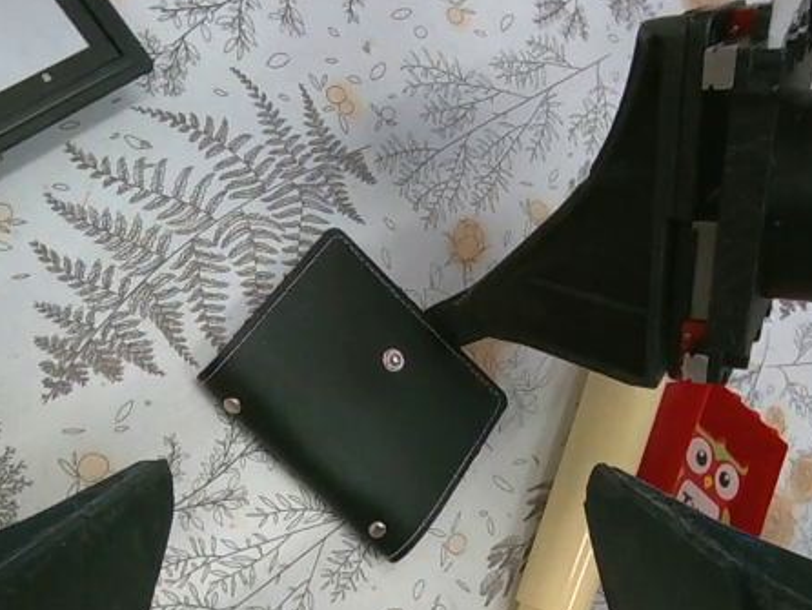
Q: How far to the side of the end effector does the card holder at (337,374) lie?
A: left by 0.017 meters
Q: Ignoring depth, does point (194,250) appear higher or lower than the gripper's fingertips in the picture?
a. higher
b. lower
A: a
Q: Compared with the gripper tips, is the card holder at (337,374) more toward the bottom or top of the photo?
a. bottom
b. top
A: b
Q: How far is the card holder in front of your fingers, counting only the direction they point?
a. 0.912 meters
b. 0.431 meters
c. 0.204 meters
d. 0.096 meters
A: d
